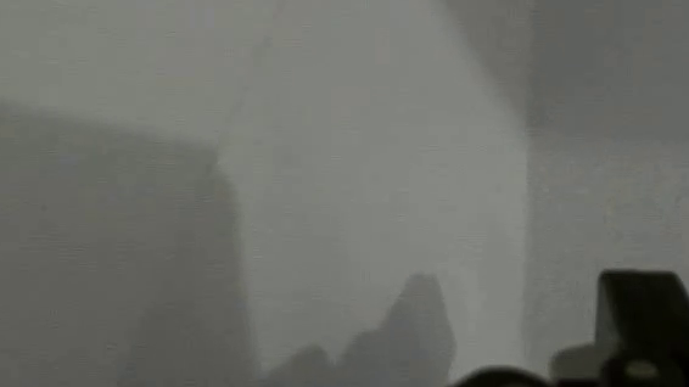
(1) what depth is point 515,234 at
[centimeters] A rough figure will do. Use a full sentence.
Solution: The camera is separated from point 515,234 by 33cm.
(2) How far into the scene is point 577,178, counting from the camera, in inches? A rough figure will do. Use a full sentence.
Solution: Measured from the camera, point 577,178 is 13in away.
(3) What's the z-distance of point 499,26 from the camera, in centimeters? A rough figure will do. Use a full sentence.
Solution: From the viewpoint of this photo, point 499,26 is 37cm away.
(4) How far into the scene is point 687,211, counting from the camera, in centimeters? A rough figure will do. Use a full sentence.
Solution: Measured from the camera, point 687,211 is 29cm away.
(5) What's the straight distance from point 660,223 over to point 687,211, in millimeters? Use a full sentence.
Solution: The 3D distance between point 660,223 and point 687,211 comes to 10mm.
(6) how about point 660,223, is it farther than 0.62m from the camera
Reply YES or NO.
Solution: NO
